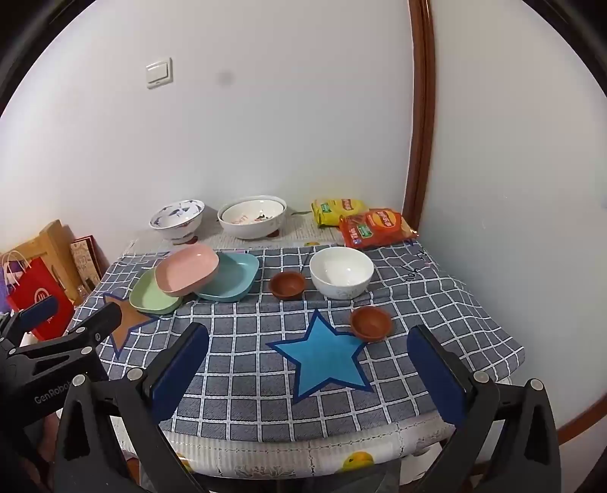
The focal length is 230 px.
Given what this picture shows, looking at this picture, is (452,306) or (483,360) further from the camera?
(452,306)

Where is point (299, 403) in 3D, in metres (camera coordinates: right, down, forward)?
(-0.011, 0.202, 0.280)

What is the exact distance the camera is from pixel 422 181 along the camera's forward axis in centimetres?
69.6

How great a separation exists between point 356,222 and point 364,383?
387 millimetres

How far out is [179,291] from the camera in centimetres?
38.1

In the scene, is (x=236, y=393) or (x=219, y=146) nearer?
(x=236, y=393)

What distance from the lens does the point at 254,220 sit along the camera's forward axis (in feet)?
2.248

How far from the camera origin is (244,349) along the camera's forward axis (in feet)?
1.156

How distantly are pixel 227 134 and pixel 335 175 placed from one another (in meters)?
0.362

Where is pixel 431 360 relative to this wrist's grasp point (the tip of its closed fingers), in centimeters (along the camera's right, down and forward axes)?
(5.2, 0.8, -4.6)

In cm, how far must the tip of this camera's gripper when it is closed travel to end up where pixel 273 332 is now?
27.6

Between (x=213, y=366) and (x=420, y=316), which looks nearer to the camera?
(x=213, y=366)

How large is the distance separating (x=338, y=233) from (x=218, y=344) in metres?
0.432

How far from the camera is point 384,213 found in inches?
23.32

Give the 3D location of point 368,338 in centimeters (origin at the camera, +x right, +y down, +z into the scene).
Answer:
(9.5, 12.5, 34.3)

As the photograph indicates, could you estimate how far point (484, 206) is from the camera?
1.482ft

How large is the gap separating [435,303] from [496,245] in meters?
0.232

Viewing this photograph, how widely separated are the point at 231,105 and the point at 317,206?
40.1 cm

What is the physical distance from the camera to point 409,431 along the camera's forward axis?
0.233 meters

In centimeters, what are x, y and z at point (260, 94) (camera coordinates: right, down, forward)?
(-13.5, -46.5, 53.4)

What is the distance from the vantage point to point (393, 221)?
1.889ft

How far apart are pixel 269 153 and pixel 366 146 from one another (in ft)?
1.005

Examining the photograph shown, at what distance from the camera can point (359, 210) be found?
0.670 metres

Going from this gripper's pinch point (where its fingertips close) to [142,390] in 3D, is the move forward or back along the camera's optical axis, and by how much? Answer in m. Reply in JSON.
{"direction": "back", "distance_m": 0.075}

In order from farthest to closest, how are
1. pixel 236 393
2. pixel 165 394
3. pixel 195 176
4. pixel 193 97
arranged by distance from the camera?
pixel 195 176
pixel 193 97
pixel 236 393
pixel 165 394

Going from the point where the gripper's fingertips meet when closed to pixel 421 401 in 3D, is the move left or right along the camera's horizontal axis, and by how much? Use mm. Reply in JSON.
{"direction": "right", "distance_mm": 163}

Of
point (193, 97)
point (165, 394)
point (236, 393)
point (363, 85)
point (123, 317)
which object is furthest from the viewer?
point (363, 85)
